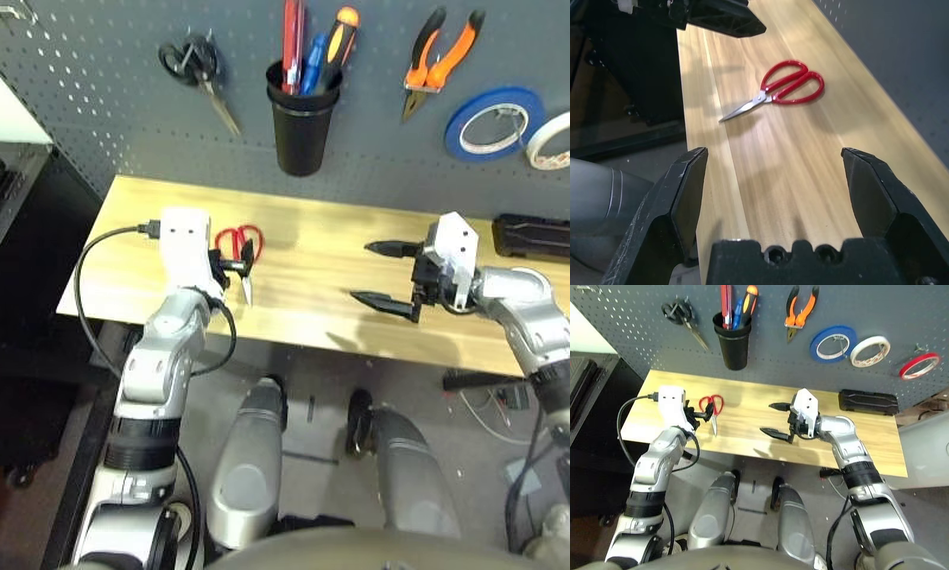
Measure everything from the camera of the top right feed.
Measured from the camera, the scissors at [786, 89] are 34.6 cm away.
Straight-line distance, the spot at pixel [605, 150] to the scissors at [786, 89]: 89.6 cm.
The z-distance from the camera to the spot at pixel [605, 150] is 94.5 cm.
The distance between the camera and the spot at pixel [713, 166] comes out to 28.3 cm.
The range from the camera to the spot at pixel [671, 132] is 97.4 cm.
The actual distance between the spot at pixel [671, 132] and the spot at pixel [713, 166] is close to 75.7 cm.
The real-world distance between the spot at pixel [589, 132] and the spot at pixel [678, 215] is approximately 126.6 cm.
